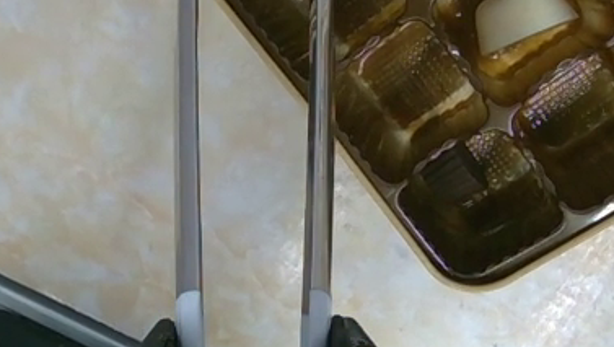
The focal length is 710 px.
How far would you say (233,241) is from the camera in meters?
0.312

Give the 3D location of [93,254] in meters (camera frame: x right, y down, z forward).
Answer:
(-0.101, 0.038, 0.323)

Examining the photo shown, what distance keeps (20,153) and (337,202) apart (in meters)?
0.145

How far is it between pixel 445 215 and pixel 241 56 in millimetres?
102

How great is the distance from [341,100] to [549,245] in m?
0.089

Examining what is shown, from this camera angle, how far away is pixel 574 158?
0.256m

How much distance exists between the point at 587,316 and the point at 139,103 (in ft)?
0.688

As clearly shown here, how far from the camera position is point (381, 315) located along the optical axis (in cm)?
31.2

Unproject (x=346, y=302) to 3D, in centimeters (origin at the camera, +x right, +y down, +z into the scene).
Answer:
(1.7, 5.8, 31.2)

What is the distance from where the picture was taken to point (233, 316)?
1.057 ft

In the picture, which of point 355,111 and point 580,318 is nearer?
point 355,111

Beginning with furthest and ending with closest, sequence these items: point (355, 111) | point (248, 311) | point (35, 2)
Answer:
point (248, 311) > point (35, 2) > point (355, 111)

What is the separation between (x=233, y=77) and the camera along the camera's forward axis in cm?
29.1

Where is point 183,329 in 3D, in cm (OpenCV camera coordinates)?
(-2.4, 3.0, 13.2)

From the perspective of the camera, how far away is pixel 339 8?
0.869 feet

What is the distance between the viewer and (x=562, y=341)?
0.999 ft

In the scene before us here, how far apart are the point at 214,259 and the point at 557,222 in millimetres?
149

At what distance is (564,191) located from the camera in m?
0.245

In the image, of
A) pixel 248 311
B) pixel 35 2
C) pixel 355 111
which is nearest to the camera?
pixel 355 111

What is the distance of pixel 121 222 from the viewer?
316 mm

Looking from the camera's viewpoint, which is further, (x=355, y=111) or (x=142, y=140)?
(x=142, y=140)

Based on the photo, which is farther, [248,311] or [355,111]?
[248,311]

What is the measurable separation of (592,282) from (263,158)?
146mm
